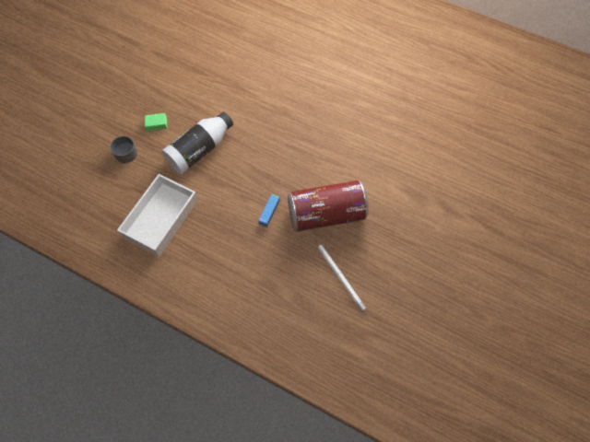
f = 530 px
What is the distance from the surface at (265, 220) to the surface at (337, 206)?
0.12 m.
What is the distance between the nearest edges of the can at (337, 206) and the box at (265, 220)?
0.02 m.
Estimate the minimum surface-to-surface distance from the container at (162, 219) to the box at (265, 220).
0.11 m.
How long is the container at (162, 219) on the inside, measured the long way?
0.11 m.
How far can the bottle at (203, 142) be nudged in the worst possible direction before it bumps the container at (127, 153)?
0.05 m.
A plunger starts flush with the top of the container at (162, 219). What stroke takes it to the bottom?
0.03 m.
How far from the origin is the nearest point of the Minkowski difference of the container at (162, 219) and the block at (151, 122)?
0.11 m.
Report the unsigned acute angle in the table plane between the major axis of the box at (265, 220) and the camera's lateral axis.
68 degrees.
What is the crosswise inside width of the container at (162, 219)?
0.07 m.
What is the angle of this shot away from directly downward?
25 degrees.
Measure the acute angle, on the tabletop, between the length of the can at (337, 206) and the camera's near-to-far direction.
78 degrees.
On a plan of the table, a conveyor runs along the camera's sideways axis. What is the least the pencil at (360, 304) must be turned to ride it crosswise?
33 degrees.
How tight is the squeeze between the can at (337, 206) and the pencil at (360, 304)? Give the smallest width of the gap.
0.02 m.
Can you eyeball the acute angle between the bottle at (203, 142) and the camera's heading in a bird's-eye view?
44 degrees.
